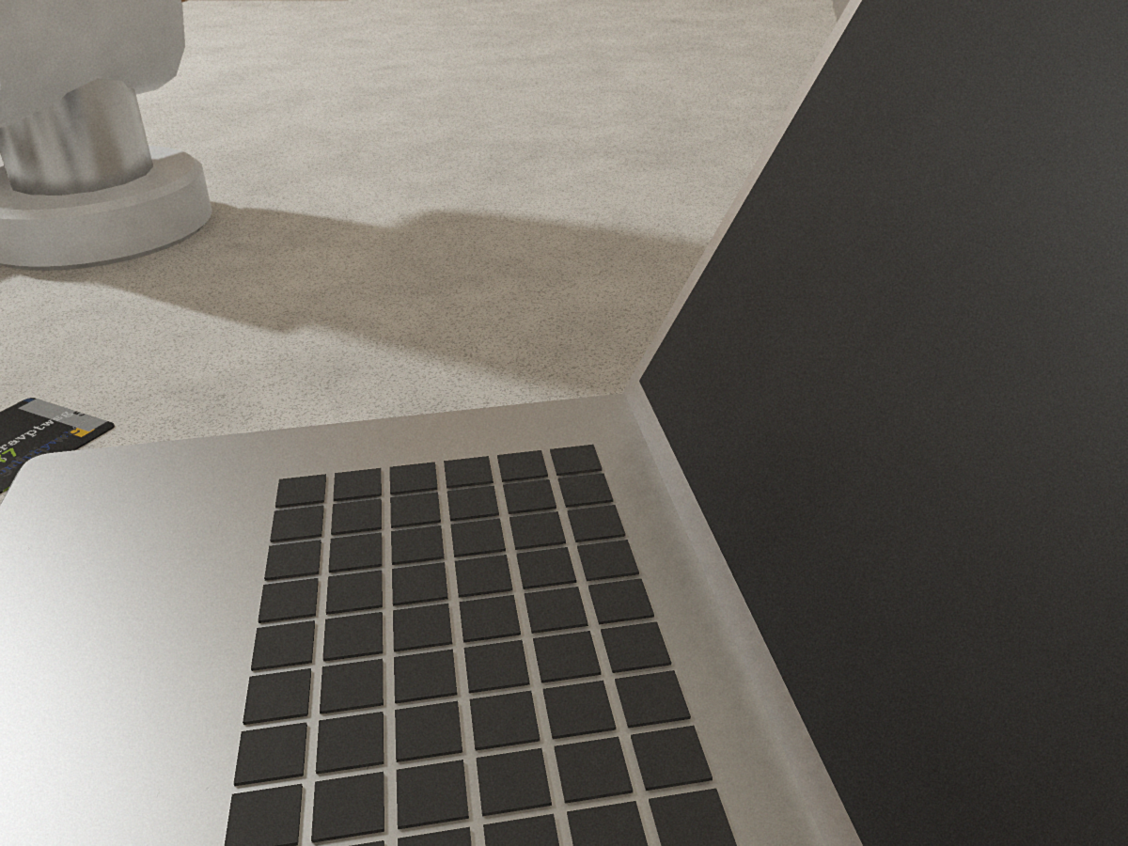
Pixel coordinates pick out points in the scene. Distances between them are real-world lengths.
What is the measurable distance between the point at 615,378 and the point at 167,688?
22.7cm

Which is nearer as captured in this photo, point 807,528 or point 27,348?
point 807,528

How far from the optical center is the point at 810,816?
22.3 centimetres

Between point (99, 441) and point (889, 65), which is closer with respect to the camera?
point (889, 65)

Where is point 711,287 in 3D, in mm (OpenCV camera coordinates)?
(52, -48, 353)

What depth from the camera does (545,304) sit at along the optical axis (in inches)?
19.54

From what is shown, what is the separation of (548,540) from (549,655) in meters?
0.050

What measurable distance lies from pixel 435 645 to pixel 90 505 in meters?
0.144

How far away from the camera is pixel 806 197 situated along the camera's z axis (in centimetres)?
31.3

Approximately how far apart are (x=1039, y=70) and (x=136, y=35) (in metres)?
0.482

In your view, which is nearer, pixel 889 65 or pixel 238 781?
pixel 238 781

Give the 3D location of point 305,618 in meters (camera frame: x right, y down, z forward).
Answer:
(-0.074, 0.056, 0.284)

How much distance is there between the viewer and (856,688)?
223 millimetres

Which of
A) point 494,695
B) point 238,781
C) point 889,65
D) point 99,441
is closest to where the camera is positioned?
point 238,781

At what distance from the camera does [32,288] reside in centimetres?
53.3

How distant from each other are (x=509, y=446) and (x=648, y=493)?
0.058 metres

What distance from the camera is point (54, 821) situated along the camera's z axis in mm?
227

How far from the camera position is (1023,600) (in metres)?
0.190

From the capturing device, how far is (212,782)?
0.235 m

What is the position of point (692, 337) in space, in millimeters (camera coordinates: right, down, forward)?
(46, -30, 353)

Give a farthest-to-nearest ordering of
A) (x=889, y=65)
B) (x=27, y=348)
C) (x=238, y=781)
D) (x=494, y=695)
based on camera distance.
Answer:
(x=27, y=348), (x=889, y=65), (x=494, y=695), (x=238, y=781)

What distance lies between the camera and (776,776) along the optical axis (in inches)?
9.14

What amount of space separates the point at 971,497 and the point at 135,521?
25.6 centimetres
